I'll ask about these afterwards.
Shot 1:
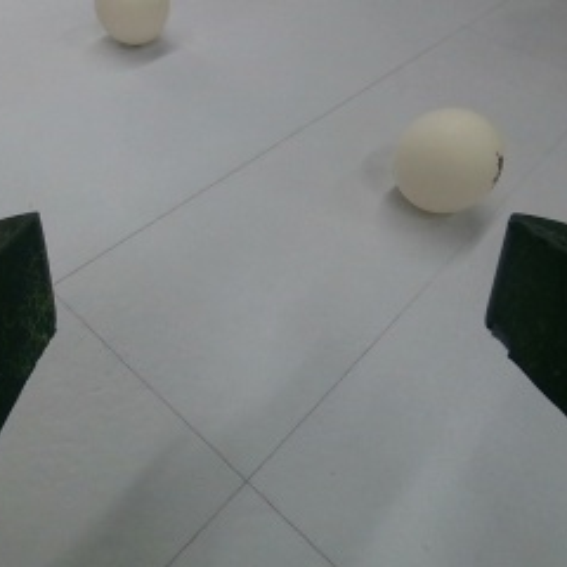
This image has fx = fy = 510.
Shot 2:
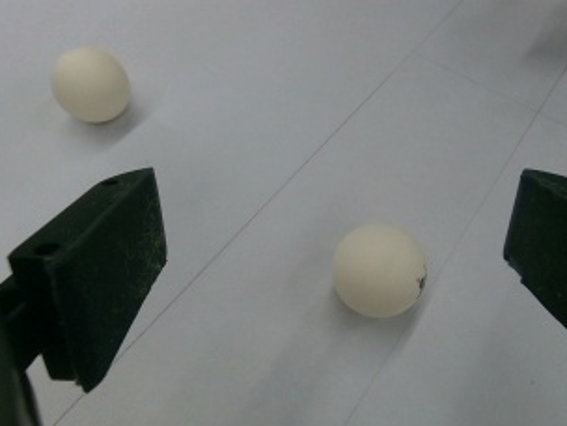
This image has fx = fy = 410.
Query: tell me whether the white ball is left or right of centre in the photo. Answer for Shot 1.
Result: right
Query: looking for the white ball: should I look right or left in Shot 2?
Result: right
